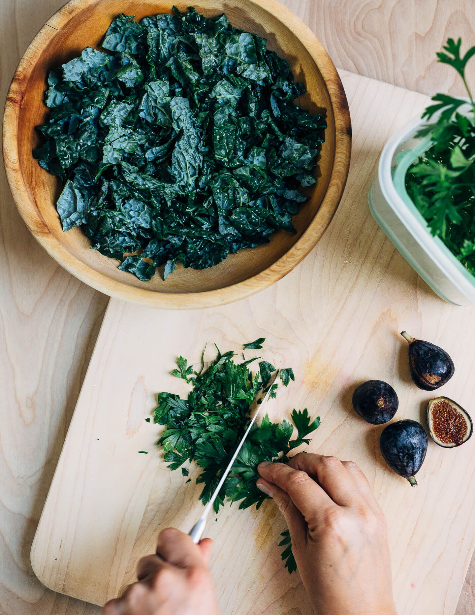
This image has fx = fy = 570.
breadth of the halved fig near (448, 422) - 0.036 m.
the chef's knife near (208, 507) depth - 0.443 m.
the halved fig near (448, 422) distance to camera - 0.493 m.
